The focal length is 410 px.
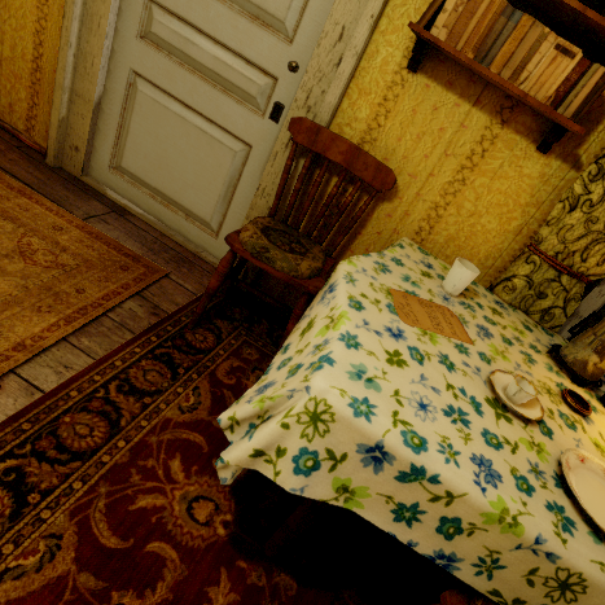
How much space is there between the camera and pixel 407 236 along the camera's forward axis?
2.14 meters

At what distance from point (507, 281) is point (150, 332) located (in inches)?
67.6

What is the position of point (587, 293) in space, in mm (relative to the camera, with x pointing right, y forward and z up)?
(1400, 1892, 44)

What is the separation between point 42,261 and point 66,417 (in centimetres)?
90

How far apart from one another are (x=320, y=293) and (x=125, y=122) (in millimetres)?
1898

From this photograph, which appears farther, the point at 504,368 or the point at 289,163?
the point at 289,163

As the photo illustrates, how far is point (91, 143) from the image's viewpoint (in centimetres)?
271

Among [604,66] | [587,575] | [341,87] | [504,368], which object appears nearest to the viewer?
[587,575]

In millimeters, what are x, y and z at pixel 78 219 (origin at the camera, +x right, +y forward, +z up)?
(-1234, 2467, 464)

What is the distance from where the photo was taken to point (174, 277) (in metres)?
2.45

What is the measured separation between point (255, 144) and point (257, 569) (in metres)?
1.98

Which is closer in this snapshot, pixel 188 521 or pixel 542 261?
pixel 188 521

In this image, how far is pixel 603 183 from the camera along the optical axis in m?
1.57

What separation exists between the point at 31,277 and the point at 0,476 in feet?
3.12

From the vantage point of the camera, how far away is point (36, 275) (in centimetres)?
203

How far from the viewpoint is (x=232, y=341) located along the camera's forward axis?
7.30ft

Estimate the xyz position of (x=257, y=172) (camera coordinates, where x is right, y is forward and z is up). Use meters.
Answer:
(-0.24, 2.38, 0.73)

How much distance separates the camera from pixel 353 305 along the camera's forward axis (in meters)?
1.27

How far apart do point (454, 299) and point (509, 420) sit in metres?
0.62

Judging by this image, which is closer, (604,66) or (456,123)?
(604,66)

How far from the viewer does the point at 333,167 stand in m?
2.15

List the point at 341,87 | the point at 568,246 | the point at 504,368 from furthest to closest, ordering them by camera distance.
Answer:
the point at 341,87, the point at 568,246, the point at 504,368

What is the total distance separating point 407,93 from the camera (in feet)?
6.17
